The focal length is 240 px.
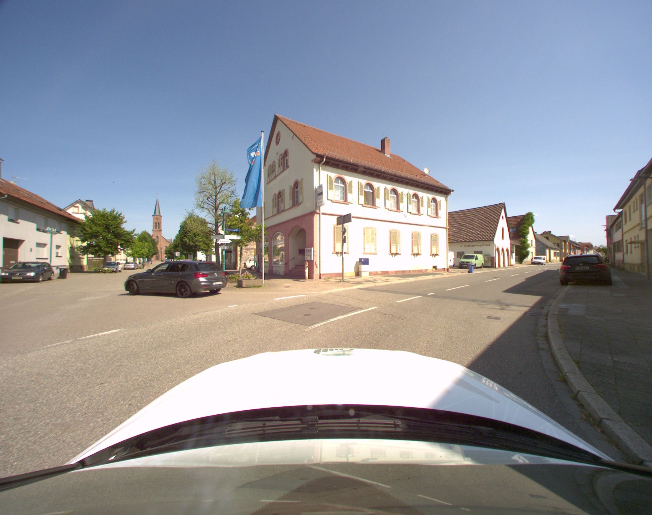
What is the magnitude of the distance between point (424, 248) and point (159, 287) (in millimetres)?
20830

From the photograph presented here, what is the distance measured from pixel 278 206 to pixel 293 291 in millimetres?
12791

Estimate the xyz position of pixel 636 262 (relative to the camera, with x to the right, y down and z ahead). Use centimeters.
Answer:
(2503, 56, 1998)

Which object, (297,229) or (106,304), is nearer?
(106,304)

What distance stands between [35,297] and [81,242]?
28.0 metres

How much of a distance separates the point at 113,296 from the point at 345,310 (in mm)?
10707

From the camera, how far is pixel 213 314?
6.95 m

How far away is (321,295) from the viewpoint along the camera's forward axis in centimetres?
1026

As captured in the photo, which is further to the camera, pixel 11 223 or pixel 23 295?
pixel 11 223

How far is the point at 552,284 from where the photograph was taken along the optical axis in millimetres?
13817

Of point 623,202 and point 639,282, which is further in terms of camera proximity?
point 623,202

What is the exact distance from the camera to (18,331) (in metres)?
5.36

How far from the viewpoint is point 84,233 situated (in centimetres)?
3037

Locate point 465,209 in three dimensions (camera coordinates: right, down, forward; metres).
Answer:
(23.86, -8.16, 43.01)

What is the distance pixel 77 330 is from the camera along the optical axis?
532cm

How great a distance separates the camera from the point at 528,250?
51087 mm

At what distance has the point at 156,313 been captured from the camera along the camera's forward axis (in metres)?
7.03

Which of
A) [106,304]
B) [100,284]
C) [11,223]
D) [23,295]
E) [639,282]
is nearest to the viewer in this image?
[106,304]

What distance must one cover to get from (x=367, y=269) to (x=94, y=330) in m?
15.5

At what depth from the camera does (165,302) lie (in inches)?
337

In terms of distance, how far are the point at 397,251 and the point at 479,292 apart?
10182mm

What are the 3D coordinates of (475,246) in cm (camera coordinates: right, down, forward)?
(2168, -142, 3640)

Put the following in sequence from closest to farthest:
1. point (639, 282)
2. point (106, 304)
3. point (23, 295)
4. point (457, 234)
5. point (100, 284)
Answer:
1. point (106, 304)
2. point (23, 295)
3. point (639, 282)
4. point (100, 284)
5. point (457, 234)
